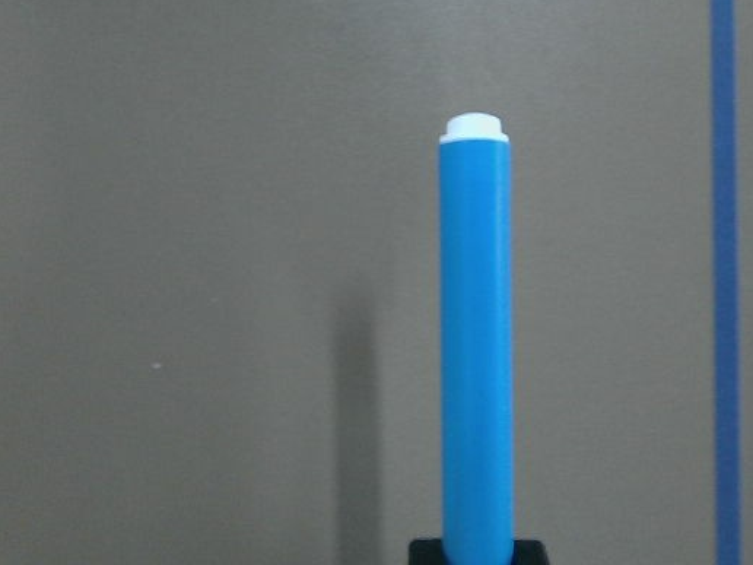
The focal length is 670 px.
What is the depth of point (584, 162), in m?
0.259
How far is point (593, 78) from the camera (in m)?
0.262
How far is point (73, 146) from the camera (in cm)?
24.1
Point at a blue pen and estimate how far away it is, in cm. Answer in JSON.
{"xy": [473, 145], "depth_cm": 13.1}
